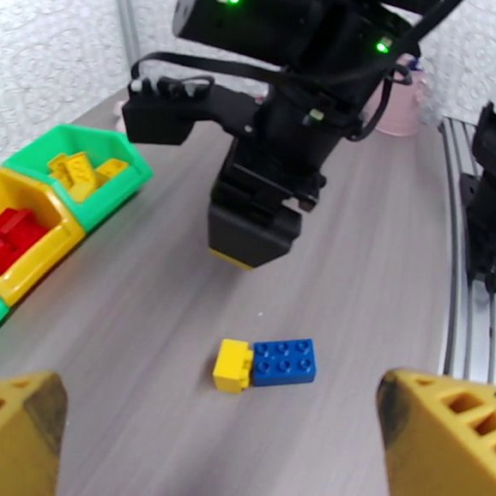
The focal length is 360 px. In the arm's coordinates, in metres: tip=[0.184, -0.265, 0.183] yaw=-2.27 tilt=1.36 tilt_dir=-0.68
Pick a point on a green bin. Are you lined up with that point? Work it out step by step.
Green bin: at (103, 145)
Where the gripper would land if lowered vertically: (242, 480)
Offset right in the picture ≈ -0.158 m
Offset up in the picture ≈ 0.379 m
Picture right, in the arm's axes = (cos(yaw), sin(yaw)) = (cos(-2.27), sin(-2.27)) = (-0.644, -0.765)
Picture up, in the arm's axes = (-sin(yaw), cos(yaw)) = (0.765, -0.644)
Move = offset right * picture right + offset up * picture up = -0.158 * (-0.644, -0.765) + 0.379 * (0.765, -0.644) = (0.392, -0.123) m
Target = tip + move = (0.184, -0.265) + (0.392, -0.123) = (0.576, -0.388) m
Distance to move = sqrt(0.392^2 + (-0.123)^2) = 0.411 m
Lined up (within 0.02 m)? 0.411 >= 0.02, so no
